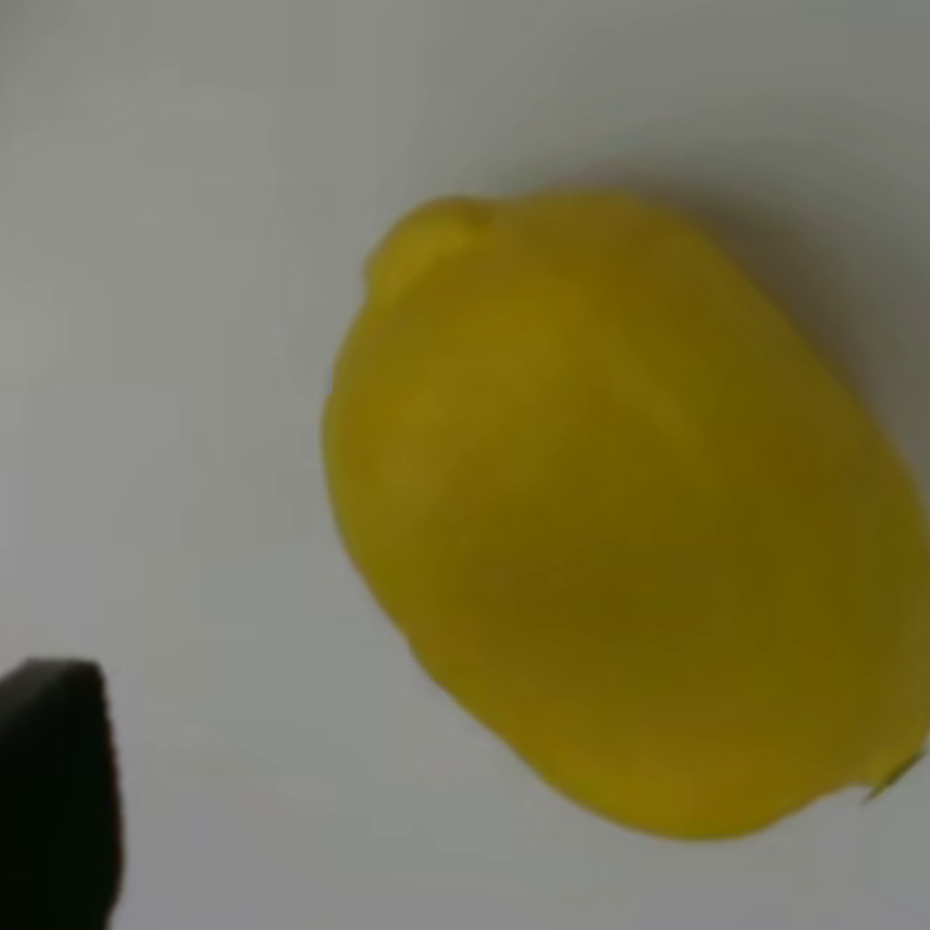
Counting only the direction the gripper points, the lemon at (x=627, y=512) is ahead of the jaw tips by 1.9 in.
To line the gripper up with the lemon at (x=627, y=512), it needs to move 0.2 in to the left.
